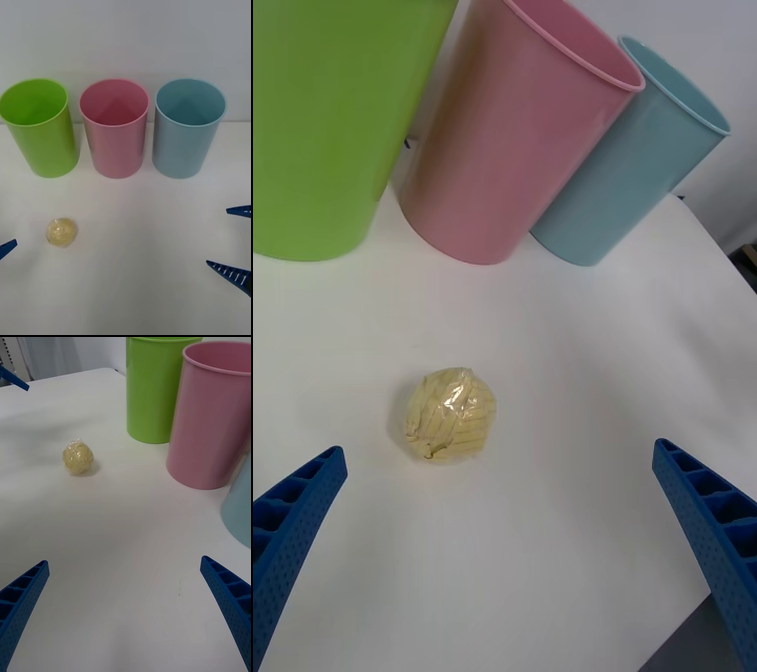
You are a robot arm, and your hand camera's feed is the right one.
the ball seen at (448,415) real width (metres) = 0.064
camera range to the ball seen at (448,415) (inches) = 10.8
